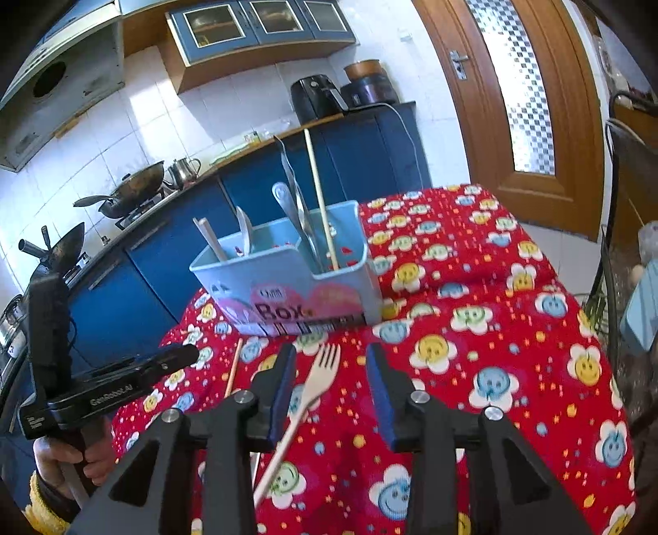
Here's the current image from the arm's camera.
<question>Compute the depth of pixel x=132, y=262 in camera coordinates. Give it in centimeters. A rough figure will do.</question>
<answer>60 cm.</answer>
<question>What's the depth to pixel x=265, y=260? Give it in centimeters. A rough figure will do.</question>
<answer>21 cm.</answer>
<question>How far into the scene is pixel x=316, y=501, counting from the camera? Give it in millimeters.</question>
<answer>127 mm.</answer>
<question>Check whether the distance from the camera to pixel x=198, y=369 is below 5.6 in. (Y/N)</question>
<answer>N.</answer>
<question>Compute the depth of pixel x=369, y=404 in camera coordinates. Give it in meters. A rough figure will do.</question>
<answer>0.18 m.</answer>
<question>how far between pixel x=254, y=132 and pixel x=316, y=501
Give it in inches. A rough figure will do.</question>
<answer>58 in.</answer>
